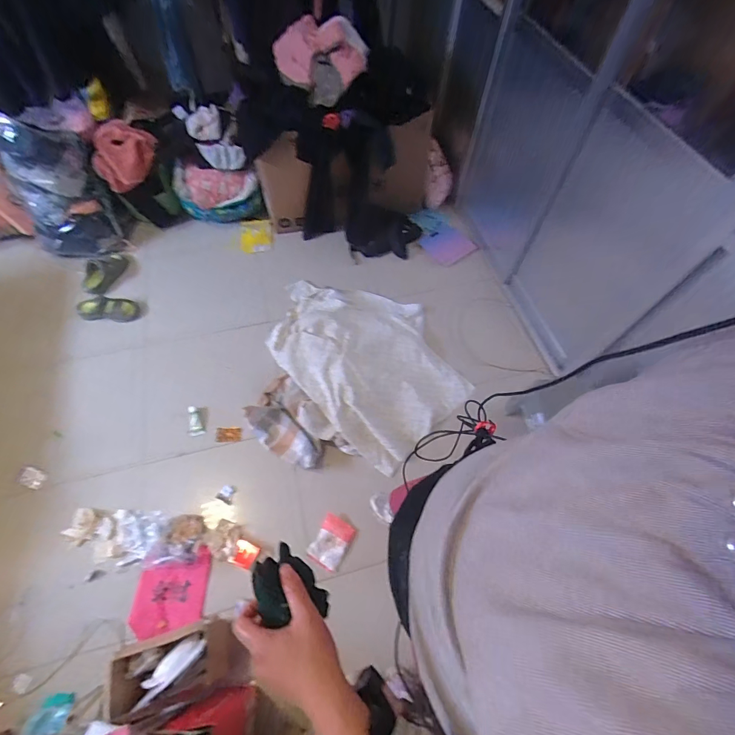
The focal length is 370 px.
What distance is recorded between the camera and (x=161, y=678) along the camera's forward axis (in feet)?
3.561

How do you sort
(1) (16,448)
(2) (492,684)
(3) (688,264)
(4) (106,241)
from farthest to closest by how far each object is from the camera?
(4) (106,241), (1) (16,448), (3) (688,264), (2) (492,684)

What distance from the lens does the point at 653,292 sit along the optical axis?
54.58 inches

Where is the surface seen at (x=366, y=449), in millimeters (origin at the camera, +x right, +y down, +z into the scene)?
(-4, 343, 1556)

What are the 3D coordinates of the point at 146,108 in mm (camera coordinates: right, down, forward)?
(-1261, -1478, 2118)

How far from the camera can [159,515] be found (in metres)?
1.372

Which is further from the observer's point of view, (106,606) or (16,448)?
(16,448)

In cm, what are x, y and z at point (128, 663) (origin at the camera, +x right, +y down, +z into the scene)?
(-70.2, 86.8, 108.9)

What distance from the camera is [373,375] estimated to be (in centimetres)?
167.8

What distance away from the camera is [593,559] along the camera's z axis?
0.691ft

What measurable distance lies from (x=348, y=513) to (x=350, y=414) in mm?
390

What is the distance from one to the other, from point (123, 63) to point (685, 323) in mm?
2750

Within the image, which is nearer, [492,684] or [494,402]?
[492,684]

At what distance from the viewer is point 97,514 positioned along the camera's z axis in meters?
1.445

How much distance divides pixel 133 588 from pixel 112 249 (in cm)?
173.3

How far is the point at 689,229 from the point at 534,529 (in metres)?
1.416

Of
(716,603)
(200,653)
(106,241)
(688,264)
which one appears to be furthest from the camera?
(106,241)

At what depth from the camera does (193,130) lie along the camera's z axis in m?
1.885

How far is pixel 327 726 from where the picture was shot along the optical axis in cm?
32.3

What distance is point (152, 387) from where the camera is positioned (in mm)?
1832

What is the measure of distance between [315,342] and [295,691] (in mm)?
1432

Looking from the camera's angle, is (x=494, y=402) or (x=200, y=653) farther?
(x=494, y=402)

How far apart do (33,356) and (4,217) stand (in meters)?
0.813
